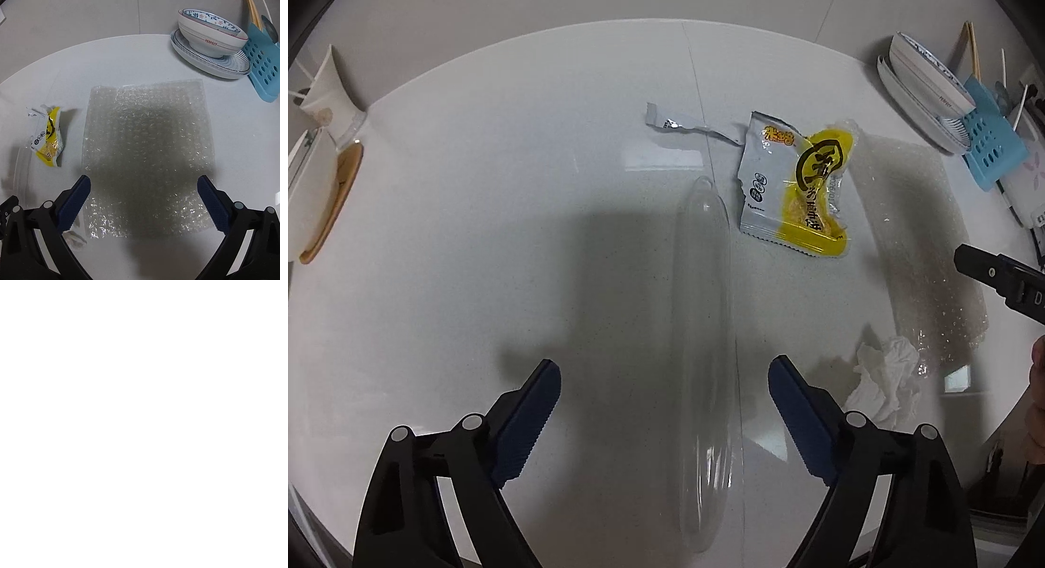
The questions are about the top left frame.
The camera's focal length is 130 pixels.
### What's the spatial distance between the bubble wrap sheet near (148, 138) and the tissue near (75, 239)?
180 mm

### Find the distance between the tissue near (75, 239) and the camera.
130 mm

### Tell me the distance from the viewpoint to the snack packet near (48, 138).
166 mm

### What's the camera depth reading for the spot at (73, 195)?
76 mm

